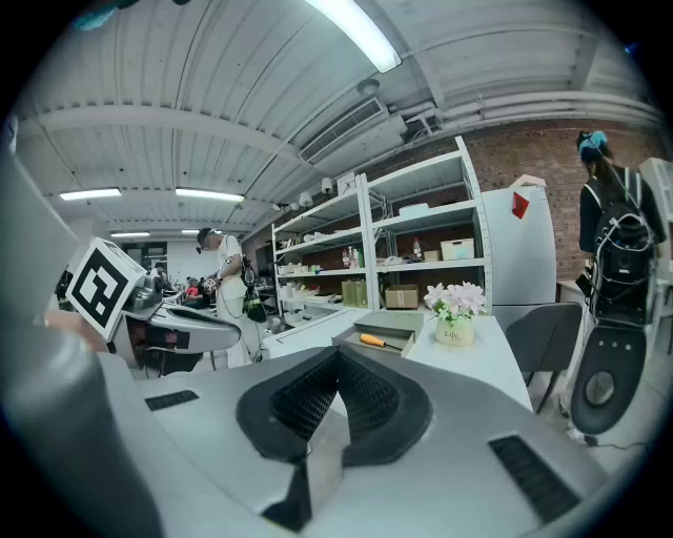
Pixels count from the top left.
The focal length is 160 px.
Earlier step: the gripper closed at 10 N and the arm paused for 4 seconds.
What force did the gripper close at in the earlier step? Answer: 10 N
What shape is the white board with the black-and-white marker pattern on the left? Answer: Roughly square
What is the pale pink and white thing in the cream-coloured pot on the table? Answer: It is a bunch of flowers.
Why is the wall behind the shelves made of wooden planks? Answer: The wall behind the shelves is not wooden planks; it is brick.
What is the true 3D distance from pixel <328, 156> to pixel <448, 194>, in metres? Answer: Around 1.57 metres.
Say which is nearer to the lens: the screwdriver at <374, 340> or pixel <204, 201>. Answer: The screwdriver at <374, 340>.
